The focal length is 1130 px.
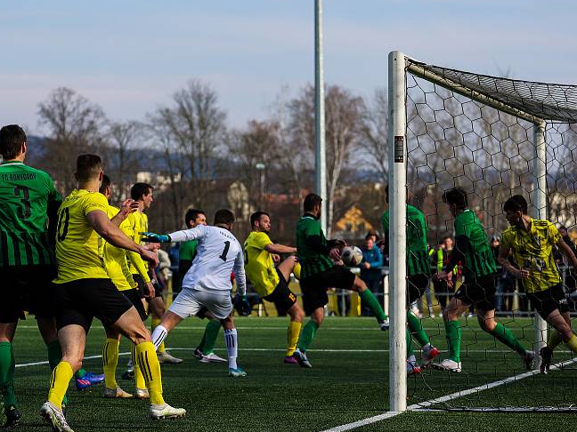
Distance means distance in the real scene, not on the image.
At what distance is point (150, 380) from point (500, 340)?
567cm

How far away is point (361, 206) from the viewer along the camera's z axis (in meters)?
69.2

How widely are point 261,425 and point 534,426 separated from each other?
187 cm

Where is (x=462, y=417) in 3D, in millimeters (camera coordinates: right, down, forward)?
(1268, 1469, 8262)

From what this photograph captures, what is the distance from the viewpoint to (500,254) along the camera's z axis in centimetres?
1157

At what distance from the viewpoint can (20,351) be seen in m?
15.0

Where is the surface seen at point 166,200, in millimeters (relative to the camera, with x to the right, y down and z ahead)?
(-7915, -1015, 73470)

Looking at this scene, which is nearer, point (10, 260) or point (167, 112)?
point (10, 260)

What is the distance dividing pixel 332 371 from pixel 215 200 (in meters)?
61.0

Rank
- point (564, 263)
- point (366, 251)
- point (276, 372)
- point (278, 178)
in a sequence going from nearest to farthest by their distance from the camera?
point (276, 372) < point (564, 263) < point (366, 251) < point (278, 178)

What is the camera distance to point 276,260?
15507mm

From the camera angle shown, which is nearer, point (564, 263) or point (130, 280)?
point (130, 280)

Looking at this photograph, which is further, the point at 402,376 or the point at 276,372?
the point at 276,372

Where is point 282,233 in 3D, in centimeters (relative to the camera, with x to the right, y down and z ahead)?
(-36, 109, 7082)

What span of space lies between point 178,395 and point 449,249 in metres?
16.4

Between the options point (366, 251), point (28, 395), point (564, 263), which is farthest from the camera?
point (366, 251)

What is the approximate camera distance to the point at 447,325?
1232cm

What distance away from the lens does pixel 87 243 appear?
25.1 feet

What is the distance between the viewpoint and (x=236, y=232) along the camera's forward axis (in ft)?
220

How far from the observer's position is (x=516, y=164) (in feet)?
133

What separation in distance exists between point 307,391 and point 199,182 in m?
60.2

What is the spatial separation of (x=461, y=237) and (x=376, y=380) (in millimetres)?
1893

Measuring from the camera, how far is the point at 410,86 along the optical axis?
8986mm
